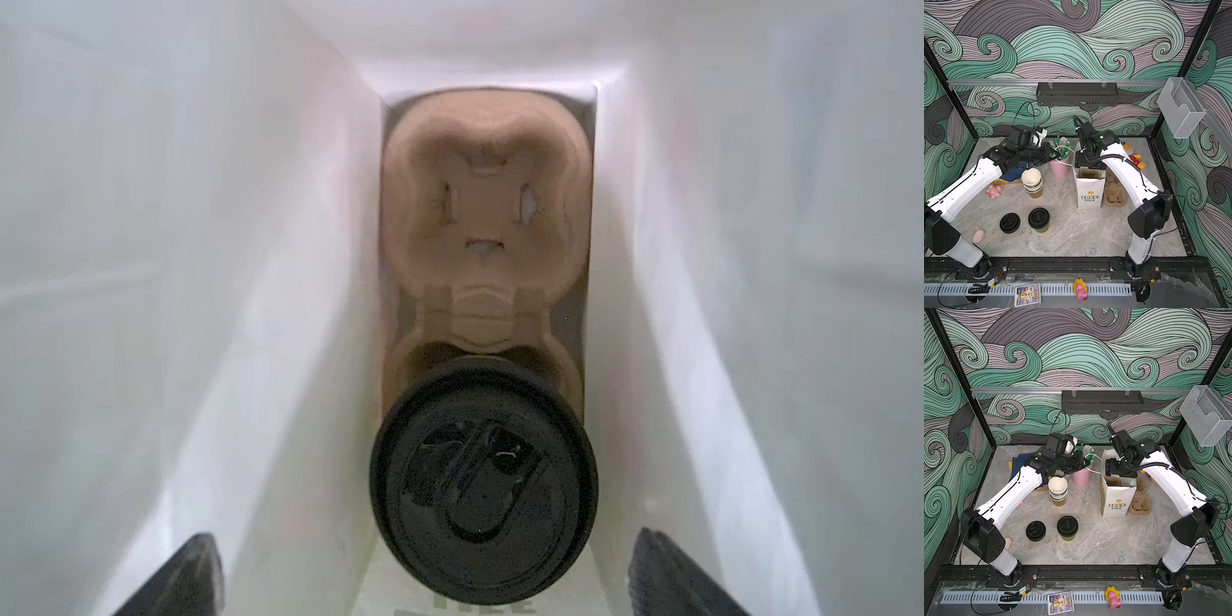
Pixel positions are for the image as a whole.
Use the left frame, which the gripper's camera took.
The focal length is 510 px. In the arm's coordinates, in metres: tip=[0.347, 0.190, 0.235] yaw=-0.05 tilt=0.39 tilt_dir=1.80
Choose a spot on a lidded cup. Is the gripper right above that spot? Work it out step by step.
Lidded cup: pixel (484, 478)
Spot straight below the gripper: (447, 394)
Offset right in the image ≈ 0.013 m
Offset up in the image ≈ -0.027 m
Image right, in the arm's axes = (cos(yaw), sin(yaw)) = (cos(-0.05), sin(-0.05)) = (0.999, -0.050)
Image up, in the arm's axes = (-sin(yaw), cos(yaw)) = (0.050, 0.999)
Move = offset right × image right + offset up × image up = 0.013 × (0.999, -0.050) + (-0.027) × (0.050, 0.999) = (0.012, -0.028) m
New position = tip + move = (0.347, 0.190) + (0.012, -0.028) = (0.359, 0.162) m
Length of the move = √(0.012² + (-0.028)²) = 0.030 m
Lined up (within 0.02 m)? 0.030 ≥ 0.02, so no
